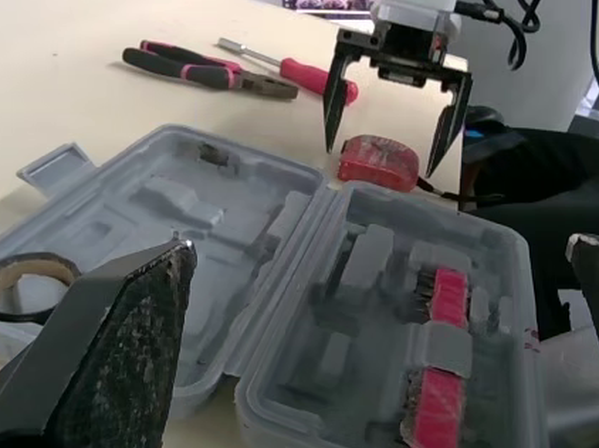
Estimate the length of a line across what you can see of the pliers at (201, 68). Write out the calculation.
Physical size ≈ 15.0 cm
Opposite edges: (123, 49), (297, 93)
Size in the image = sqrt((297 - 123)^2 + (93 - 49)^2) = 179 px
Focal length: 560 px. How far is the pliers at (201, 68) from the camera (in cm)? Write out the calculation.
Distance from the camera = focal length * physical size / size in the image = 560 * 15.0 / 179 = 46.9 cm
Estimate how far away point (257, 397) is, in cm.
20.2
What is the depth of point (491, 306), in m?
0.293
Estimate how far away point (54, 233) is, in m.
0.257
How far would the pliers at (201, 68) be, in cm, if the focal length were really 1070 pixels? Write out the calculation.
Distance from the camera = focal length * physical size / size in the image = 1070 * 15.0 / 179 = 89.7 cm
